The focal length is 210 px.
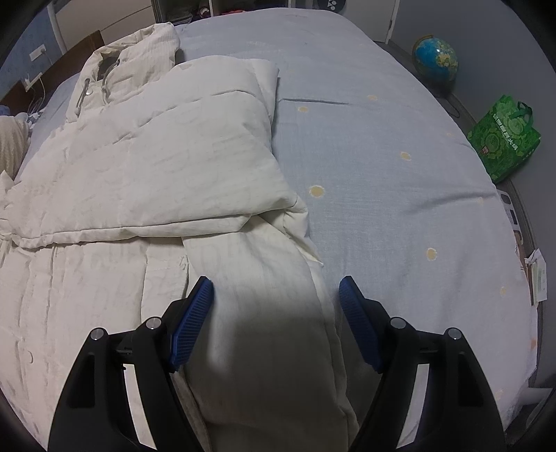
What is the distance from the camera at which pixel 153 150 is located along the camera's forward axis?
139 mm

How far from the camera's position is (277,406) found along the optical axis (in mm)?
81

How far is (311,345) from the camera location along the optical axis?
10.0cm

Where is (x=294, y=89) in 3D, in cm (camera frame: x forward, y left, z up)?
(25.2, -2.5, 19.2)

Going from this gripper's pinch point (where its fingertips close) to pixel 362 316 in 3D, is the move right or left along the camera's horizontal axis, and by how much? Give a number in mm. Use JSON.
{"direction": "right", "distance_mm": 37}

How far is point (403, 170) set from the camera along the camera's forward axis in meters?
0.19

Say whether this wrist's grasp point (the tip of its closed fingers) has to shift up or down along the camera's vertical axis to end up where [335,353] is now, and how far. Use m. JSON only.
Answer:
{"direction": "down", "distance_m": 0.036}

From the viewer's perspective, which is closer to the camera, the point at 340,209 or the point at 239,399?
the point at 239,399

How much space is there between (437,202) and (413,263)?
0.08m

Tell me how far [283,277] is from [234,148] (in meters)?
0.09

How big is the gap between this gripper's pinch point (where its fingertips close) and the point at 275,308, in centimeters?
2.1

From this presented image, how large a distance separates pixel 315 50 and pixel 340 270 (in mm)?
436

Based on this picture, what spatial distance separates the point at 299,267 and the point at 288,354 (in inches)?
2.02

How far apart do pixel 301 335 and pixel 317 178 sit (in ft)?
0.44

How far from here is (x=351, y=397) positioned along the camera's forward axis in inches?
4.13

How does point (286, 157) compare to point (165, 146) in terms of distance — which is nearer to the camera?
point (165, 146)

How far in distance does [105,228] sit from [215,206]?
0.335 feet

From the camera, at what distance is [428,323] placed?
12.7 centimetres

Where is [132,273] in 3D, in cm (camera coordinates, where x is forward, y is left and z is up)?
(12.6, 10.4, -3.3)

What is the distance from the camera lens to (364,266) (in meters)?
0.15

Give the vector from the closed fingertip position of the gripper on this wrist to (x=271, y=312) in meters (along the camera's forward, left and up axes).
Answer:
(-0.021, 0.004, -0.009)

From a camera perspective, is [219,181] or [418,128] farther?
[418,128]

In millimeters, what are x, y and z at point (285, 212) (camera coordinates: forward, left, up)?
(144, -6, 10)

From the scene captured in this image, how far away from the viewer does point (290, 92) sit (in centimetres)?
24.8

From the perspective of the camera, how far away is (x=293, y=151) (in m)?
0.20

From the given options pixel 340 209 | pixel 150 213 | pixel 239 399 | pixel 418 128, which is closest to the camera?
pixel 239 399

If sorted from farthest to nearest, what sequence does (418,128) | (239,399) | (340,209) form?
(418,128), (340,209), (239,399)
